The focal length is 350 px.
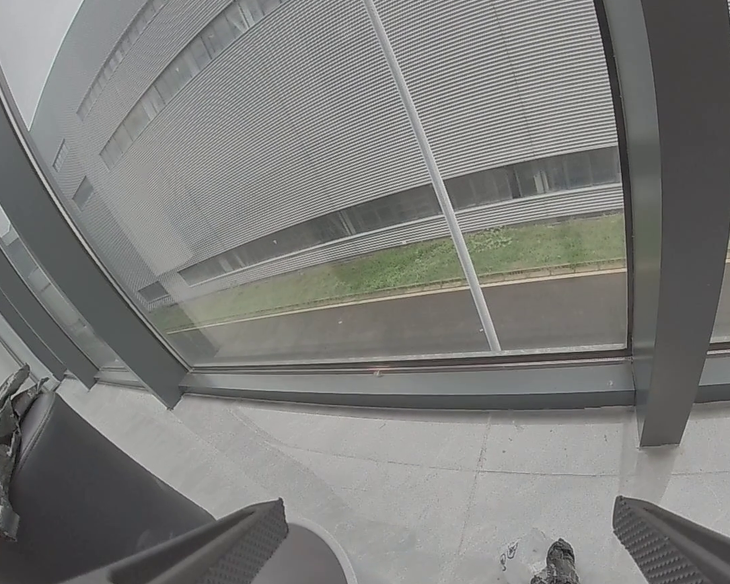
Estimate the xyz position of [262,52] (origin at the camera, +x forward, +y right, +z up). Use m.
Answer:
(0.469, -0.162, 0.349)

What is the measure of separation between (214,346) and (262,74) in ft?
2.73

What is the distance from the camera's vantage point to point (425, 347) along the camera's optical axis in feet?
2.28

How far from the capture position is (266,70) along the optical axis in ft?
1.59

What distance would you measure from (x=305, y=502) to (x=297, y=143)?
0.64 meters

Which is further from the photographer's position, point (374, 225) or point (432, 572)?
point (374, 225)

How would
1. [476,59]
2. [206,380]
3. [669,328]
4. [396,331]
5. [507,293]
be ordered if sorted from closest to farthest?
[669,328], [476,59], [507,293], [396,331], [206,380]

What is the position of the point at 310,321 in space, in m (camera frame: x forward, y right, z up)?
(0.804, -0.125, -0.067)

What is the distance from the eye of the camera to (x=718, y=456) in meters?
0.30

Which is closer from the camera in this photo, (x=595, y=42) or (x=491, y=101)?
(x=595, y=42)

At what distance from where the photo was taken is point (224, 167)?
63.2cm

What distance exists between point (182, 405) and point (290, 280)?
82.0cm

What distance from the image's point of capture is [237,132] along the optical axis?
0.57 metres

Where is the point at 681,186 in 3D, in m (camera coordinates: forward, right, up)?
(0.198, 0.239, 0.091)

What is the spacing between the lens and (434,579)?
399mm

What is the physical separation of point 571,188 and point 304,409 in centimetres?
76.0

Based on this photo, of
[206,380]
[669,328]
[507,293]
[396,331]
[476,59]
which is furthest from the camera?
[206,380]

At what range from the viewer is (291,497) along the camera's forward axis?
655 mm

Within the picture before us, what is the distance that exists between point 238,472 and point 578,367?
80.0cm

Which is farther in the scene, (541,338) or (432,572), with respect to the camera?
(541,338)

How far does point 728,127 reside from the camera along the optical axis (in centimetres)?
15.5

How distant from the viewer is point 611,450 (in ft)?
1.35

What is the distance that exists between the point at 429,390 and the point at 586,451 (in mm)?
311
